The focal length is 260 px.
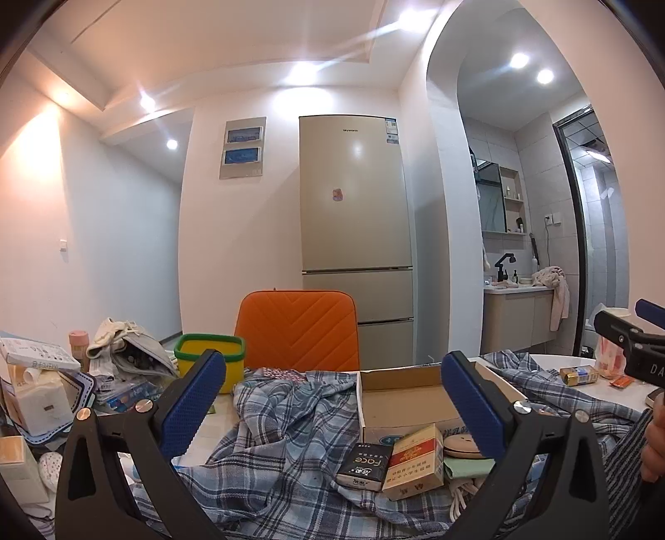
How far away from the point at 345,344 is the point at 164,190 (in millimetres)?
3619

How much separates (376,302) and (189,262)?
129.3cm

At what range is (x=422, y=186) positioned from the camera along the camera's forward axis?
1533mm

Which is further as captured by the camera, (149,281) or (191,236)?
(149,281)

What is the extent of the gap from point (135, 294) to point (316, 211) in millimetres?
2648

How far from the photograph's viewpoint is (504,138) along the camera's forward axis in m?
1.747

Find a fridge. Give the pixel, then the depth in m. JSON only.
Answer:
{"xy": [353, 232], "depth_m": 1.151}

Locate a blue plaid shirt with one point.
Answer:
(287, 432)

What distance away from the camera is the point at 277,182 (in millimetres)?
1623

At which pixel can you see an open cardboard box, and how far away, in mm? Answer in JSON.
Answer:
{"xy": [405, 401], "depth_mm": 384}

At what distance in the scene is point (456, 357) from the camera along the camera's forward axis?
9.4cm

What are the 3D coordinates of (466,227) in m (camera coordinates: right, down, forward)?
(0.756, -0.279, 1.270)

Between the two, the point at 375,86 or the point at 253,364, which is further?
the point at 375,86

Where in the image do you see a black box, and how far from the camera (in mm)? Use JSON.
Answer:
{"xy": [365, 465], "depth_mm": 215}

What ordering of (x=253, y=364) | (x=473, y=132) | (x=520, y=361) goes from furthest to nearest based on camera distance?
(x=473, y=132) > (x=253, y=364) > (x=520, y=361)

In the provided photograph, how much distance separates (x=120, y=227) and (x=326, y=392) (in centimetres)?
300.2

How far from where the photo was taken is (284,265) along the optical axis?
163.7 centimetres

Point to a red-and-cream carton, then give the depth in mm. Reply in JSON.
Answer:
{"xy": [413, 461], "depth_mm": 196}

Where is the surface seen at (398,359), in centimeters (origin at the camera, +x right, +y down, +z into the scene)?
(32.7, 39.9, 116.6)

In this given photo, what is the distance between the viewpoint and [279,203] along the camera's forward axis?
1627 mm

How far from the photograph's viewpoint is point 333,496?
18.5 cm

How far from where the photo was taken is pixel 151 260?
2725 millimetres
